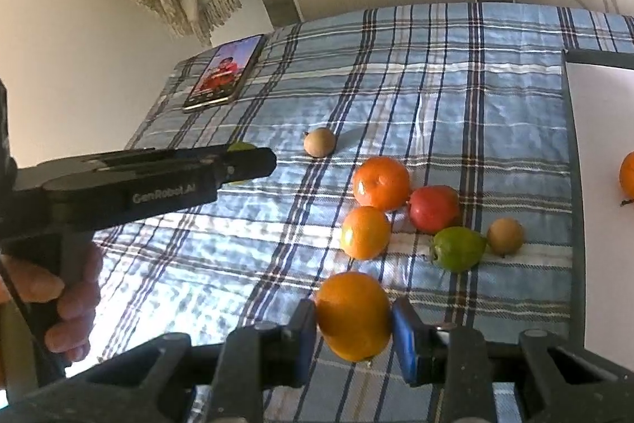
<question>Say the depth of the orange fruit near (351, 301). In cm, please. Round it.</question>
<answer>13cm.</answer>
<question>Say the depth of the tangerine near (364, 228). In cm, please. Round it.</question>
<answer>26cm.</answer>
<question>Say the depth of the red fruit near (433, 205). In cm, please. Round it.</question>
<answer>25cm.</answer>
